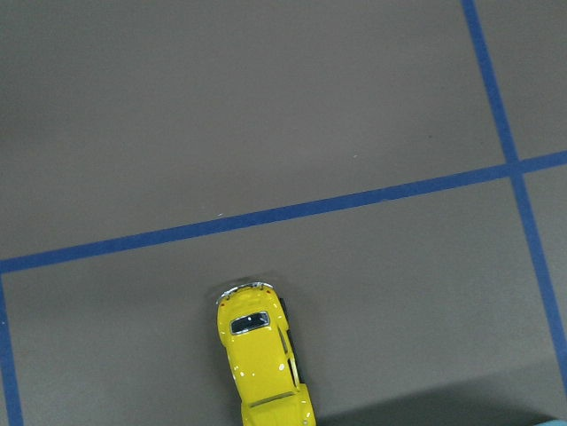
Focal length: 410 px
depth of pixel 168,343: 29.8 centimetres
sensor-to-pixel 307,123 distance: 31.0 centimetres
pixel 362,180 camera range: 30.7 centimetres
